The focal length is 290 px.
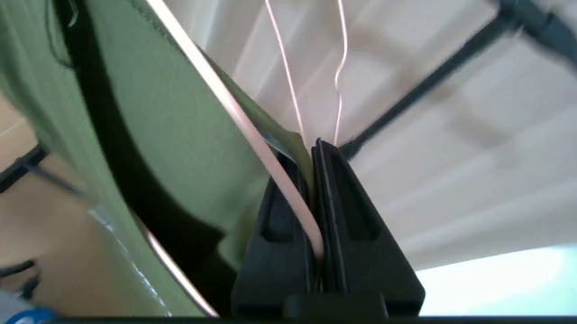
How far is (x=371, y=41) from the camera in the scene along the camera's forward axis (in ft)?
2.032

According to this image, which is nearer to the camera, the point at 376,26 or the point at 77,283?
the point at 376,26

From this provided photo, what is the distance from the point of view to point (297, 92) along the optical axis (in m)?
0.789

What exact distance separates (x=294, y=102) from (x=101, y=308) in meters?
0.837

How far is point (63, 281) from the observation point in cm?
85.4

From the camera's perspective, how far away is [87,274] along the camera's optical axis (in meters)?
0.884

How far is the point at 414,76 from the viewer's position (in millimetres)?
662

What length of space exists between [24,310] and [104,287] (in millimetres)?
272

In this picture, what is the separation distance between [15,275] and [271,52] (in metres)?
0.913

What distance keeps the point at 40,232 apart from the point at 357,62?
1.025 meters

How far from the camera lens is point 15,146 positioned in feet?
3.007

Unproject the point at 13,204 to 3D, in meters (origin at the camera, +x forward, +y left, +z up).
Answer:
(0.865, 0.813, -0.131)

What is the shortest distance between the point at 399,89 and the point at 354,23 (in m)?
0.199

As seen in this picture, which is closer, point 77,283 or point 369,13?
point 369,13

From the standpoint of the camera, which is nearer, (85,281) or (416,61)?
(416,61)

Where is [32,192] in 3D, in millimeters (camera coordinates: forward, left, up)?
(896, 784, -97)

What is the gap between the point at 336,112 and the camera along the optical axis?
801 mm

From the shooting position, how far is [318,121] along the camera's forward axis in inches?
33.32

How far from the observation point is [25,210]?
2.861 ft

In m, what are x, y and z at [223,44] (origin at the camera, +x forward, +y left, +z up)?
(0.750, 0.161, 0.299)

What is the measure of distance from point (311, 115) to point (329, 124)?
58 millimetres
